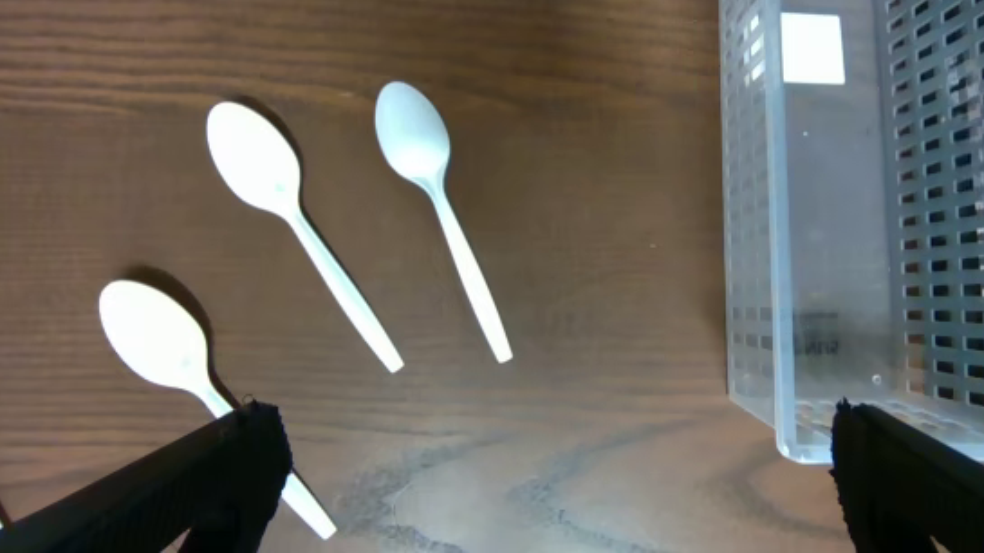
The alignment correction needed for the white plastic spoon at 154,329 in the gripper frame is 203 mm to the left and 104 mm down.
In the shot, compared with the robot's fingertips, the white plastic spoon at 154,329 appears higher.
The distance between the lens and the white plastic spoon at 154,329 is 296 mm.
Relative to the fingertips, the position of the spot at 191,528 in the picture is lower.
